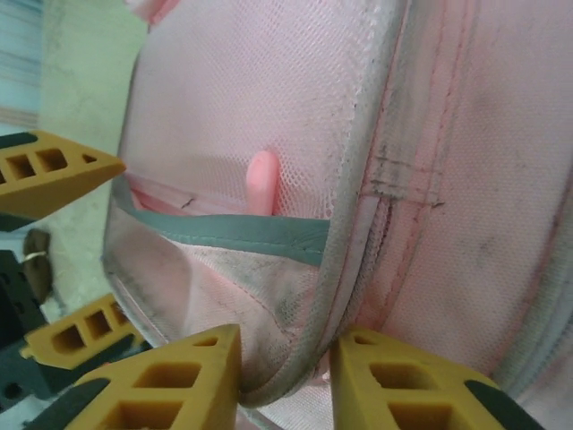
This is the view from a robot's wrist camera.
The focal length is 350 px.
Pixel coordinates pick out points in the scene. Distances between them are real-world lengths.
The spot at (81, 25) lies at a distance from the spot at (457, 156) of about 61.4 cm.
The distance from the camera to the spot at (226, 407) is 7.3 cm.
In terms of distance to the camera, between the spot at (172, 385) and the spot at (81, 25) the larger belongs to the spot at (81, 25).
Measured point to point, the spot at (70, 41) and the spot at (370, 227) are 65.4 cm apart.
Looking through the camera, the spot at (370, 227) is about 7.1 cm away.
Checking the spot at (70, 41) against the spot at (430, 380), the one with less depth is the spot at (430, 380).
